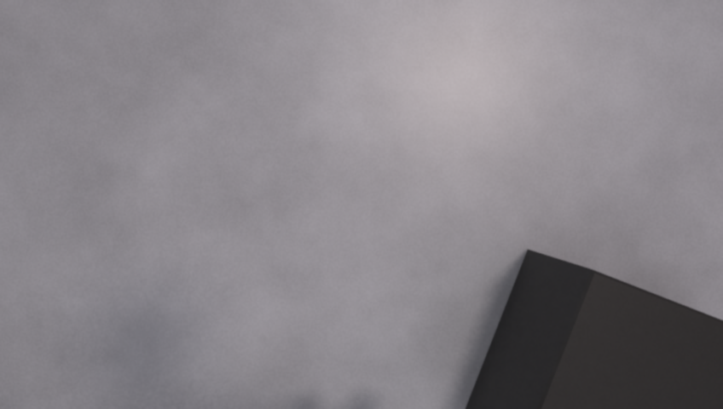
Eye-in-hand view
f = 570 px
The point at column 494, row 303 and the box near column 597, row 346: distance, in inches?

2.2 inches

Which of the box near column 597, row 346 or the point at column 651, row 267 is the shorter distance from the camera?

the box near column 597, row 346

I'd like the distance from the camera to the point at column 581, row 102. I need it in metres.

0.216 metres

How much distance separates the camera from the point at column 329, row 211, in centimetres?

21.2 centimetres

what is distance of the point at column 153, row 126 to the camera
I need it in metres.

0.208 metres

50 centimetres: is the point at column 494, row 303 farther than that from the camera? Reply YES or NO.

NO

